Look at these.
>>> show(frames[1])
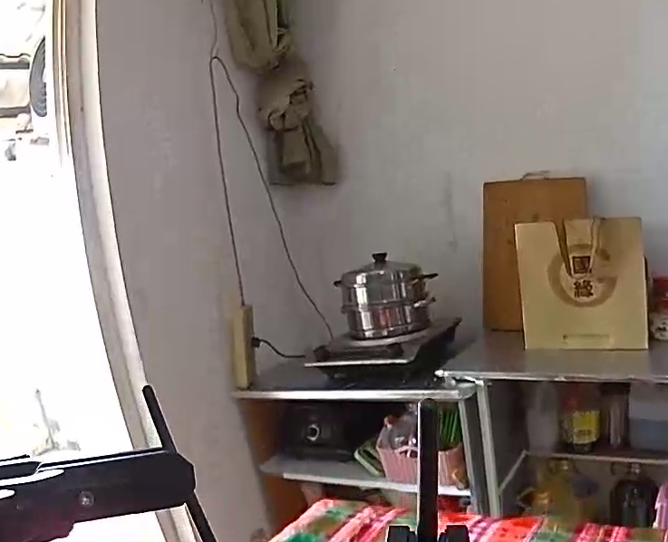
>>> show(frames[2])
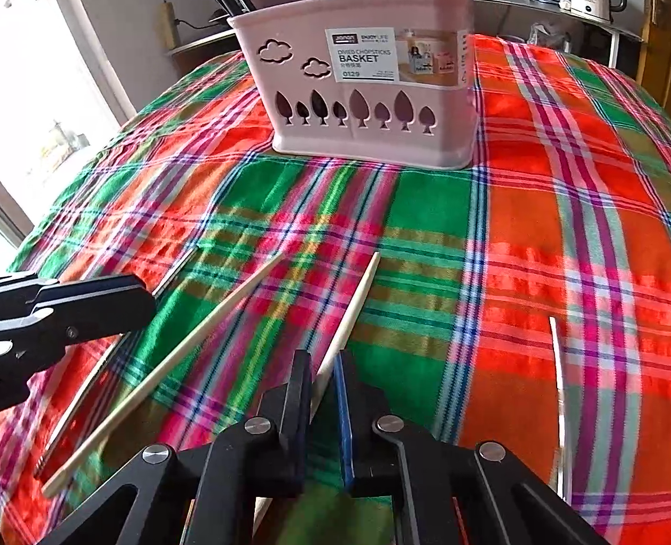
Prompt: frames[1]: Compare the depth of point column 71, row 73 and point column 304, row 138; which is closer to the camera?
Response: point column 71, row 73

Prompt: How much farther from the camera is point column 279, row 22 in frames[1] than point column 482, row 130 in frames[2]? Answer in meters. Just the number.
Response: 1.50

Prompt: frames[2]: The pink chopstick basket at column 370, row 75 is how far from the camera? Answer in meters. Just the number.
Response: 0.16

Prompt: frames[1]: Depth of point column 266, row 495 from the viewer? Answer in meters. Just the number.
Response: 1.65

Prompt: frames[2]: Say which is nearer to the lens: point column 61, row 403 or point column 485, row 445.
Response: point column 485, row 445

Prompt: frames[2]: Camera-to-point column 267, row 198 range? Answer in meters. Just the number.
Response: 0.20

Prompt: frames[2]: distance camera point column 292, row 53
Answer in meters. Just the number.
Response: 0.17

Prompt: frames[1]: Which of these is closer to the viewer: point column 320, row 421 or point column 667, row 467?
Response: point column 667, row 467

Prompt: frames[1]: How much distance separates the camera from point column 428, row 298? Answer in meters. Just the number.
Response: 1.51

